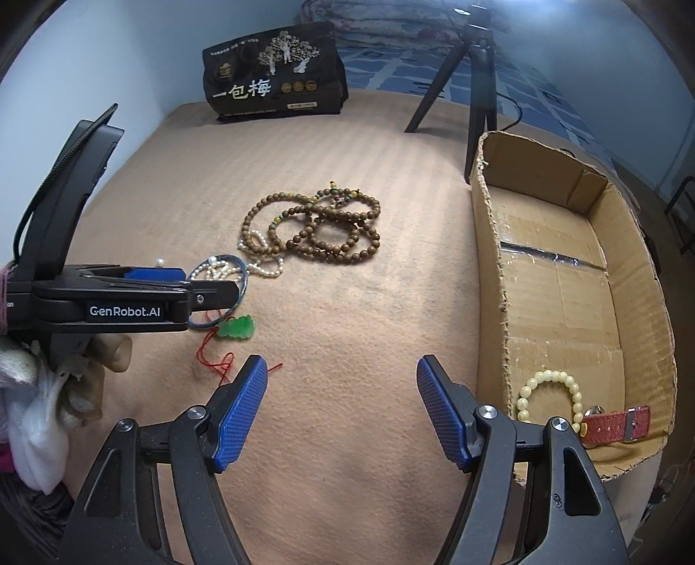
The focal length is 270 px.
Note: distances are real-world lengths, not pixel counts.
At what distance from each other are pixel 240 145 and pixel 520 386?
41.7cm

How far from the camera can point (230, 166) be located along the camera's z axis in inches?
11.66

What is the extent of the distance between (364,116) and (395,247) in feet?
0.812

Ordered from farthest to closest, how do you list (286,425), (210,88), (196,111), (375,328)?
(196,111)
(210,88)
(375,328)
(286,425)

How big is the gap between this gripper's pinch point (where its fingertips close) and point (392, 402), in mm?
49

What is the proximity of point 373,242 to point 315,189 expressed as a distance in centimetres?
9.3

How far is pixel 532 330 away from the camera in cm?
15.4

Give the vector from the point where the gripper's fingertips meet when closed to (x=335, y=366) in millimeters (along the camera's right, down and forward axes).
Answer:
(-5, 13, 37)

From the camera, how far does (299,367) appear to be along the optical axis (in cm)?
16.8

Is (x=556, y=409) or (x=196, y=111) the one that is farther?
(x=196, y=111)

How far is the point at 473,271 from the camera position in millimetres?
188

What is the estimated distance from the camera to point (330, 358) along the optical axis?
16.9 cm

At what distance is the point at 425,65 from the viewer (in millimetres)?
515

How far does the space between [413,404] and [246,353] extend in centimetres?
11.7

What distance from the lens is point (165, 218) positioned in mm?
265

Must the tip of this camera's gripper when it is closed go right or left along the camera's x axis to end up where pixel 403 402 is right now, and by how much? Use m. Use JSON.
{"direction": "right", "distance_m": 0.037}

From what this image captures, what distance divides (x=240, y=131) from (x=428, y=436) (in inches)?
17.79

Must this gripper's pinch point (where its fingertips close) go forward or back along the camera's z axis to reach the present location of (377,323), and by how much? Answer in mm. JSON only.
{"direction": "forward", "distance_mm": 48}

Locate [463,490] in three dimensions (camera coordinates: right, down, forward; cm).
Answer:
(7.4, 12.4, 11.7)

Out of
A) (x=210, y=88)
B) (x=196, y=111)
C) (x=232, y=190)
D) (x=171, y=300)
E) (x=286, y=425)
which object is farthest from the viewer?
(x=196, y=111)

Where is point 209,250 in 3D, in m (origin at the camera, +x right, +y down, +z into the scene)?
(-0.125, -0.037, 0.228)

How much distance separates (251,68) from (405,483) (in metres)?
0.517

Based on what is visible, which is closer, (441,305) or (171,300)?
(171,300)

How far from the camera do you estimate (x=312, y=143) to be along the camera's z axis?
29.8 centimetres

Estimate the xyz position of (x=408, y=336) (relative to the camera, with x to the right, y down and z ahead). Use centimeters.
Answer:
(4.3, 3.1, 17.0)

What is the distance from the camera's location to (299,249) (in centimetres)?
21.0

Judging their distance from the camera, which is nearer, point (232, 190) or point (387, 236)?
point (387, 236)
